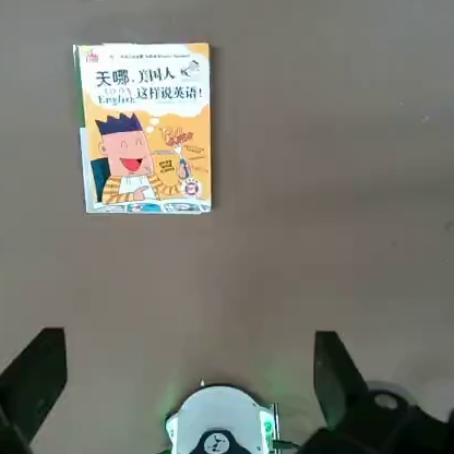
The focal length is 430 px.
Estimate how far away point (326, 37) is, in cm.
57.6
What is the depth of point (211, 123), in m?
0.607
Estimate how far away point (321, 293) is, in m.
0.679
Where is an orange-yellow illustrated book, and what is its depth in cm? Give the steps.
Location: (145, 92)
Edge pixels: (141, 45), (144, 212)
Apparent size = sqrt((144 - 141)**2 + (212 - 45)**2) = 167 px
Physical size ~ 22.9 cm
Depth = focal length * physical size / apparent size = 430 * 22.9 / 167 = 59.0 cm
